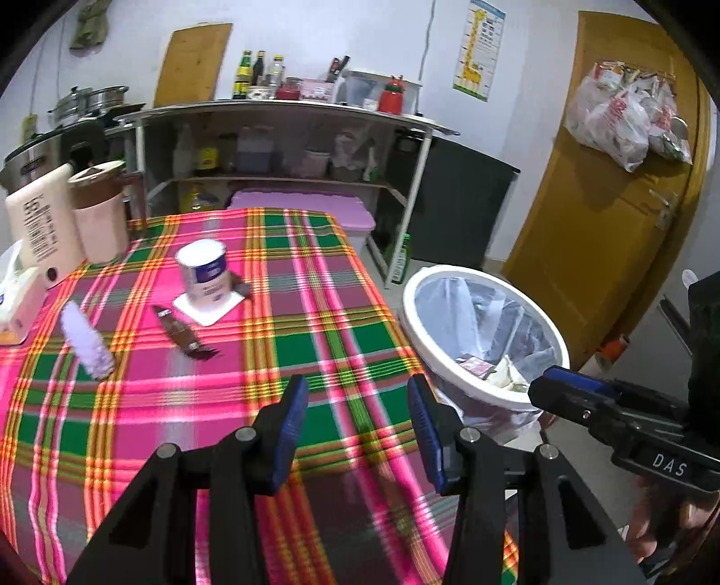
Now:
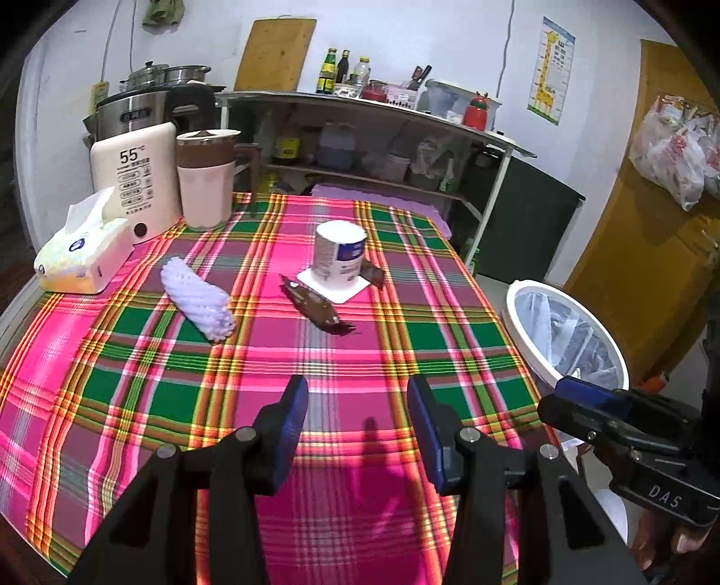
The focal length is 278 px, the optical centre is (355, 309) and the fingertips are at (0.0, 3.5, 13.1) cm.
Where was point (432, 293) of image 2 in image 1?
[311, 299]
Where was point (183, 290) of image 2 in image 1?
[74, 333]
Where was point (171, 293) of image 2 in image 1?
[68, 336]
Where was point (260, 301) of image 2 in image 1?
[139, 333]
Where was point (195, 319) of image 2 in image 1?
[82, 361]
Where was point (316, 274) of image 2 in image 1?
[189, 298]
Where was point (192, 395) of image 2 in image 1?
[85, 431]
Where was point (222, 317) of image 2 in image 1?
[100, 356]
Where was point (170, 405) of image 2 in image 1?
[72, 441]
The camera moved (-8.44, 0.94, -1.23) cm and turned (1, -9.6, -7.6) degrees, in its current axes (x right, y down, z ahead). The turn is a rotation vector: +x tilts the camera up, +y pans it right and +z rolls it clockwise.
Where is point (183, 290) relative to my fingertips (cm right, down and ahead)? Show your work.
In image 1: (74, 333)
Lens distortion: too large to triangulate
Depth ≈ 20.8 cm
Right of the camera ≈ -15.0 cm
Down from the camera ≈ -1.6 cm
Offset = (right, down, depth) - fingertips = (-15.0, -1.6, 20.8) - (0.0, 3.5, 13.1) = (-15.0, -5.1, 7.7) cm
Is that point where the fingertips would close? no
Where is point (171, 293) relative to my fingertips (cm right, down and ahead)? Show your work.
In image 1: (68, 336)
Lens distortion: too large to triangulate
Depth ≈ 21.2 cm
Right of the camera ≈ -16.8 cm
Down from the camera ≈ -1.5 cm
Offset = (right, down, depth) - fingertips = (-16.8, -1.5, 21.2) - (0.0, 3.5, 13.1) = (-16.8, -5.0, 8.1) cm
Is that point where the fingertips would close? no
